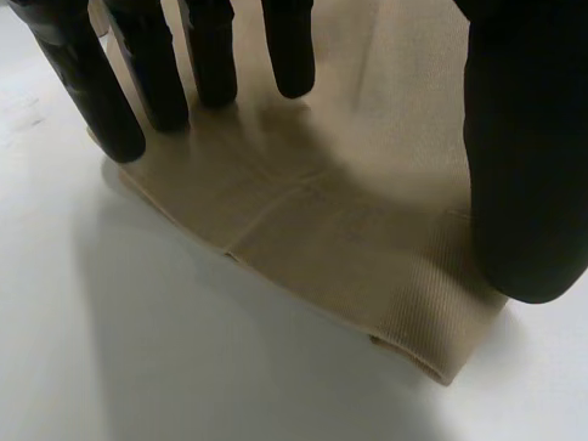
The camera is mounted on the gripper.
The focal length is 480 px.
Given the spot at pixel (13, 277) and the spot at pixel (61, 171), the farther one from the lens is the spot at pixel (61, 171).
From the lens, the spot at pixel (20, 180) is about 20.1 centimetres away.
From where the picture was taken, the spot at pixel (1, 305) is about 15.9 centimetres away.
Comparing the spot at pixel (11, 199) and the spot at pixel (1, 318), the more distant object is the spot at pixel (11, 199).
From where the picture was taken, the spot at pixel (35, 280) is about 16.4 centimetres away.
